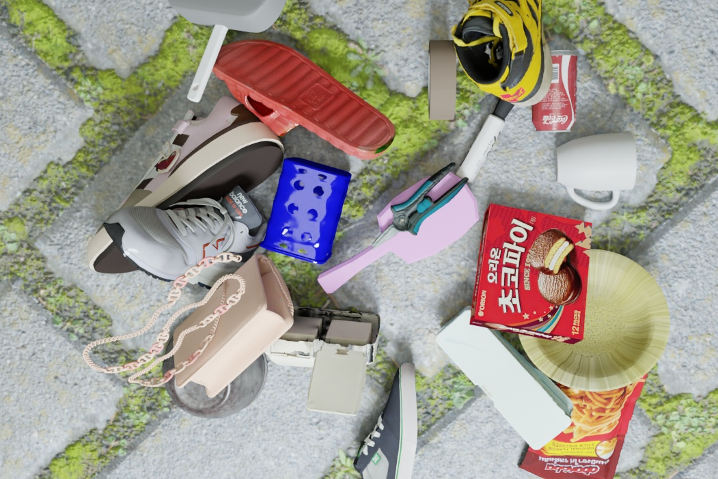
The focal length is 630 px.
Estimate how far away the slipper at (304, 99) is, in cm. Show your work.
Edges: (222, 45), (376, 157)
Real size across the view ~ 23.3 cm
Size in the image = sqrt((376 - 222)**2 + (157 - 45)**2) = 190 px
Distance = focal length * real size / size in the image = 630 * 23.3 / 190 = 77.3 cm
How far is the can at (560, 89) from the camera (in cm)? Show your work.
Edges: (555, 50), (553, 131)
Real size across the view ~ 10.0 cm
Size in the image = sqrt((555 - 553)**2 + (131 - 50)**2) = 81 px
Distance = focal length * real size / size in the image = 630 * 10.0 / 81 = 77.8 cm
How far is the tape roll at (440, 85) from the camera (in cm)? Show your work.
Edges: (442, 40), (441, 119)
Real size across the view ~ 9.6 cm
Size in the image = sqrt((442 - 441)**2 + (119 - 40)**2) = 79 px
Distance = focal length * real size / size in the image = 630 * 9.6 / 79 = 76.6 cm
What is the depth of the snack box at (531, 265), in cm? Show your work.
Edges: (544, 213), (525, 335)
Real size across the view ~ 15.6 cm
Size in the image = sqrt((544 - 525)**2 + (335 - 213)**2) = 123 px
Distance = focal length * real size / size in the image = 630 * 15.6 / 123 = 79.9 cm
